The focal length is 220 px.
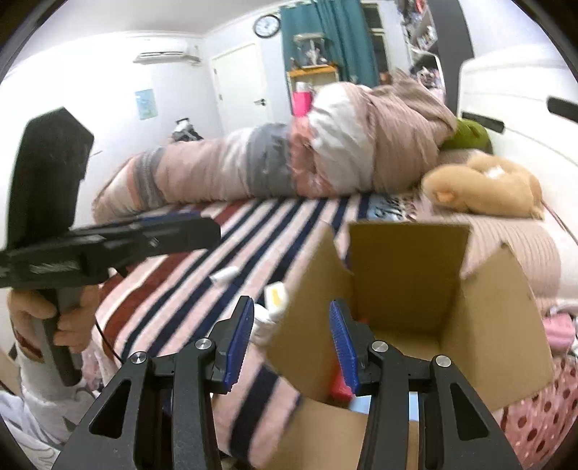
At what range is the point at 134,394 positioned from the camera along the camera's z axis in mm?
44

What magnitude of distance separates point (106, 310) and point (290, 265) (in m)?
0.465

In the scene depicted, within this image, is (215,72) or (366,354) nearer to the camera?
(366,354)

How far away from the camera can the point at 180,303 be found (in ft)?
1.278

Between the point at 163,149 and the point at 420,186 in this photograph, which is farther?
the point at 163,149

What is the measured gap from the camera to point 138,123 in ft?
5.990

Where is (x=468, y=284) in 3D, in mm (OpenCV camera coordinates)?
(186, 39, 173)

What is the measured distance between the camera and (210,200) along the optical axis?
787 mm

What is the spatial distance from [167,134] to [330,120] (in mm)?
2618

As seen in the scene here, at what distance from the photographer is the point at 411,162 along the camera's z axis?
51.1cm

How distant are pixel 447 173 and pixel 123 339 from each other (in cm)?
73.9

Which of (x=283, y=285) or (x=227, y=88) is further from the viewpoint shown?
(x=227, y=88)

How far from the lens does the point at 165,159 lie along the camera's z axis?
0.723m

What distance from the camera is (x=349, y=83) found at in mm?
531

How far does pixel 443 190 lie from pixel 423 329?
28.0 cm

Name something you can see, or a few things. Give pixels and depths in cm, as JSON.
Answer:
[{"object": "box", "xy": [408, 275], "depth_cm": 21.6}, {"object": "bed", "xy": [188, 289], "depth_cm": 42.2}]

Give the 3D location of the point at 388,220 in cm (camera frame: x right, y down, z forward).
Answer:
(25.2, -6.7, 52.4)

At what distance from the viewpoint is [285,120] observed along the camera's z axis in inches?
109.94
